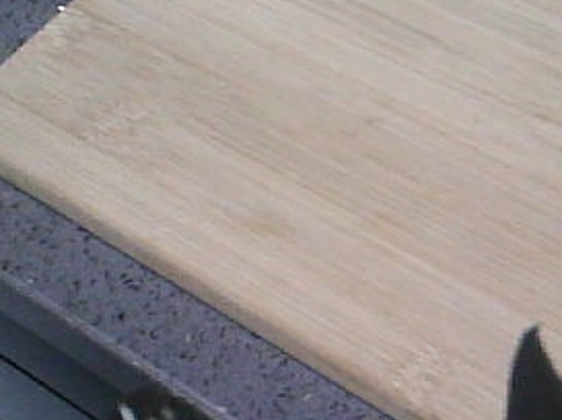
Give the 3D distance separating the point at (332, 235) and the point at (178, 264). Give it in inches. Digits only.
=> 1.9
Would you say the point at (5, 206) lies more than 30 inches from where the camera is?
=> no
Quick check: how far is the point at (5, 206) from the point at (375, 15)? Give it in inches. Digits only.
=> 5.7
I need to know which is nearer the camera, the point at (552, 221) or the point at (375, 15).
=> point at (552, 221)
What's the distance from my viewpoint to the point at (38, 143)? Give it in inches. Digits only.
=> 13.4
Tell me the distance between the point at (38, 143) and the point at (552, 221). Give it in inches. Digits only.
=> 6.7
